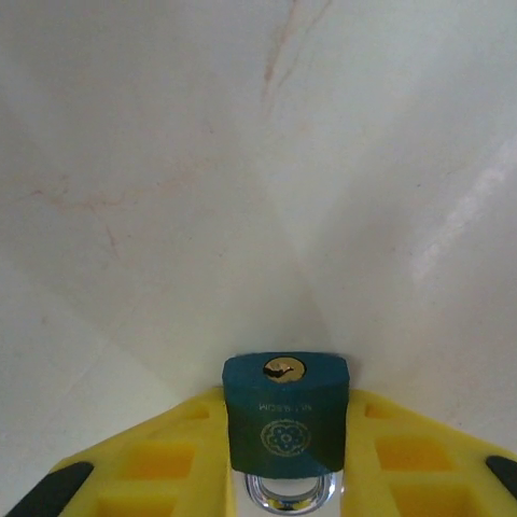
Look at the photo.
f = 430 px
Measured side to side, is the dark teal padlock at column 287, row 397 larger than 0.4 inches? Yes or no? Yes
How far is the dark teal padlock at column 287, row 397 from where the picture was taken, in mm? Maybe 79 millimetres.
